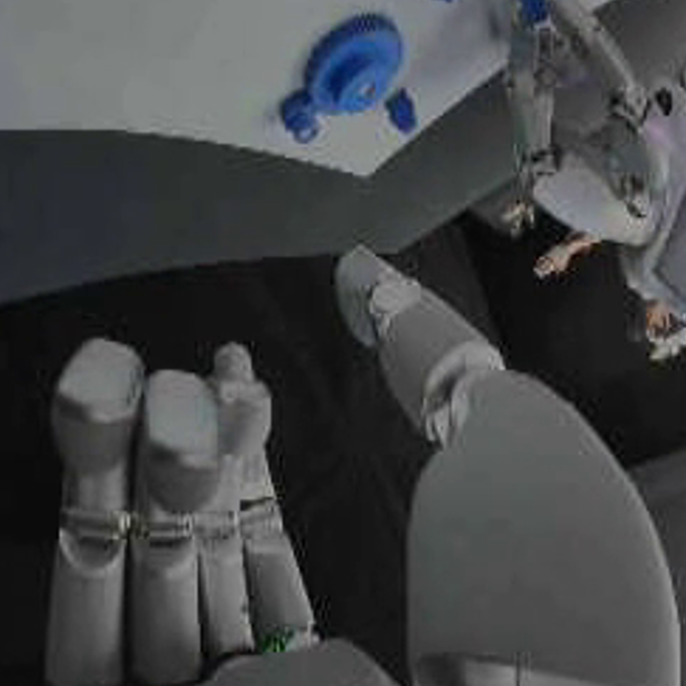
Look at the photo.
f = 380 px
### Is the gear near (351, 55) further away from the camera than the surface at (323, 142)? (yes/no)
No.

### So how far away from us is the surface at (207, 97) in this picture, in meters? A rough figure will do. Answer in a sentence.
From the viewpoint of this photo, the surface at (207, 97) is 0.18 meters away.

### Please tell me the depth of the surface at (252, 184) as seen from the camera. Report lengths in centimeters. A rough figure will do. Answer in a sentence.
The distance from the camera to the surface at (252, 184) is 30 centimeters.

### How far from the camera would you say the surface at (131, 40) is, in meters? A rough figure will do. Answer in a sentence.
The z-distance from the camera to the surface at (131, 40) is 0.13 meters.

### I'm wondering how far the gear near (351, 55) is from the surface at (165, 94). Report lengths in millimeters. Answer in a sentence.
The actual distance between the surface at (165, 94) and the gear near (351, 55) is close to 96 millimeters.

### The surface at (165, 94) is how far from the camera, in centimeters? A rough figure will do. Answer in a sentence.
The z-distance from the camera to the surface at (165, 94) is 16 centimeters.

